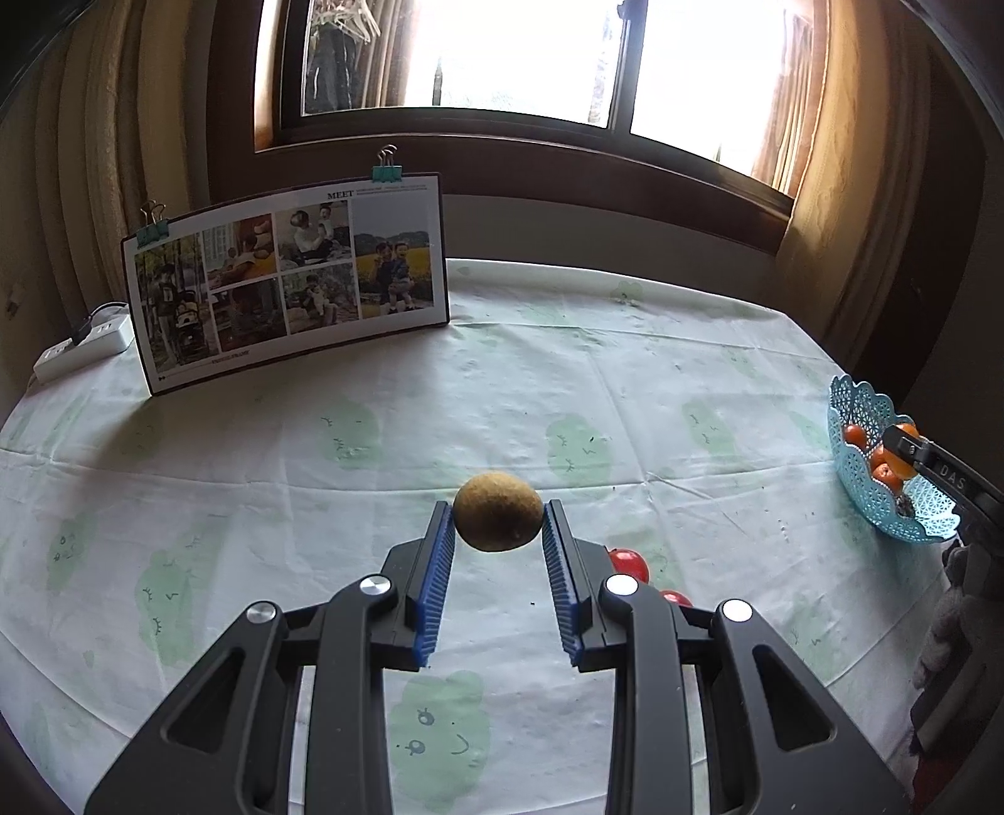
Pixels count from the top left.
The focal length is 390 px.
(1) If a photographer sorted just the red tomato @ [629, 562] and the kiwi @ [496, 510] into near and far layers, would the kiwi go in the background or the foreground?
Solution: the foreground
(2) With +z pointing forward from the camera, does the kiwi have the lesser z coordinate compared with the red tomato @ [629, 562]?
Solution: yes
